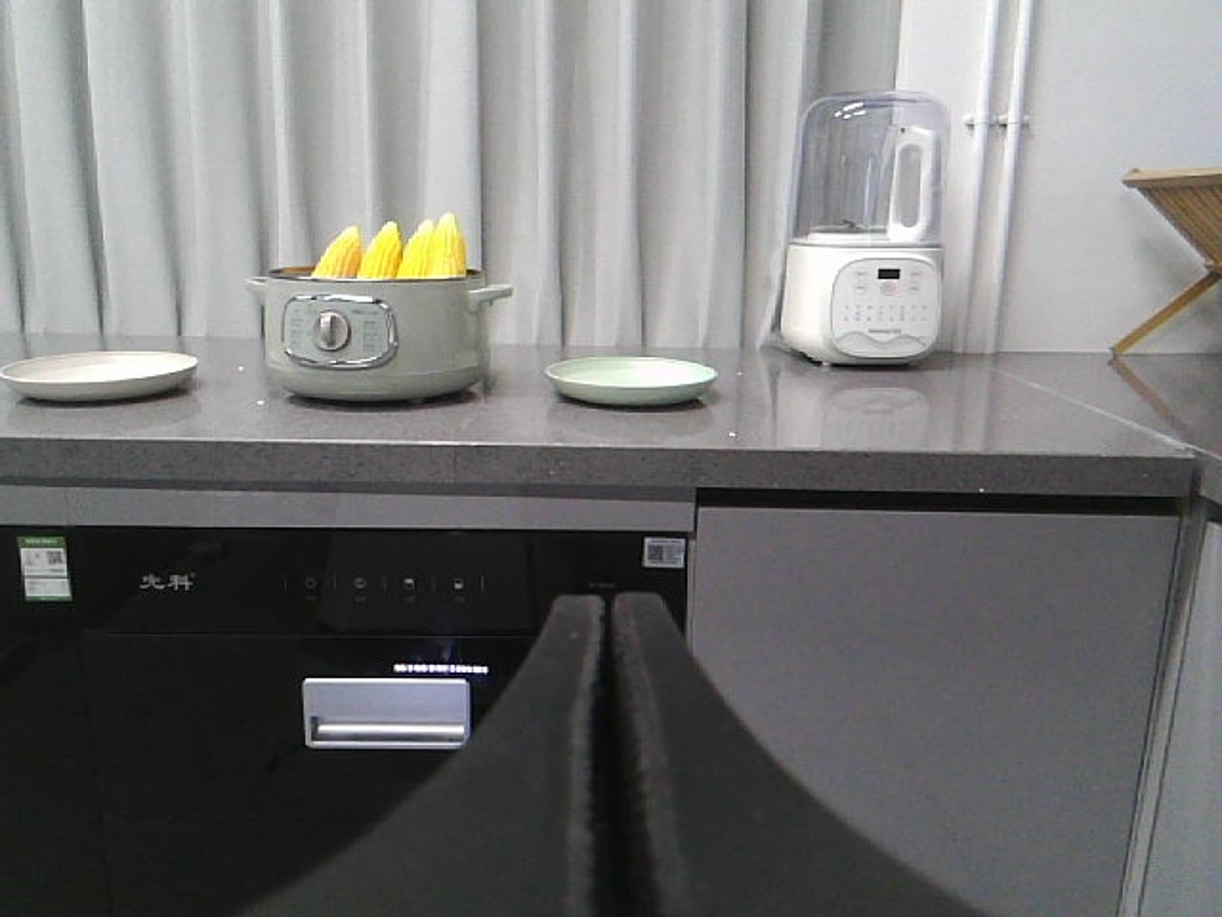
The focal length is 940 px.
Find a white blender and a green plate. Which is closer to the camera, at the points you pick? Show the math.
White blender: pixel (863, 258), depth ≈ 126.4 cm
Green plate: pixel (646, 390), depth ≈ 100.8 cm
Comparison: 100.8 < 126.4
Closer: green plate
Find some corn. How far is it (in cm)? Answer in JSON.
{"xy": [340, 258], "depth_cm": 111.4}
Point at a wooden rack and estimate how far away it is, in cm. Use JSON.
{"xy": [1186, 195], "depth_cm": 131.9}
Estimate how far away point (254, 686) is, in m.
0.95
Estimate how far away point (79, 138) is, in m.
1.44
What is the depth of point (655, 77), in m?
1.41
